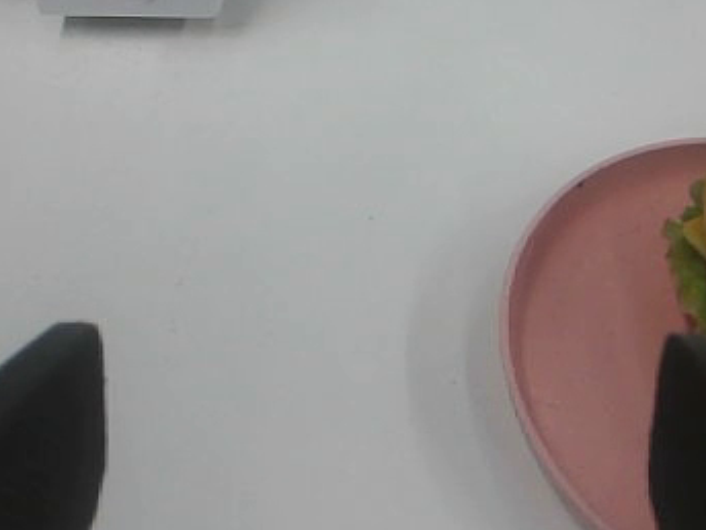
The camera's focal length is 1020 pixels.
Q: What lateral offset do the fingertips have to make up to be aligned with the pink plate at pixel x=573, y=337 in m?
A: 0.075 meters right
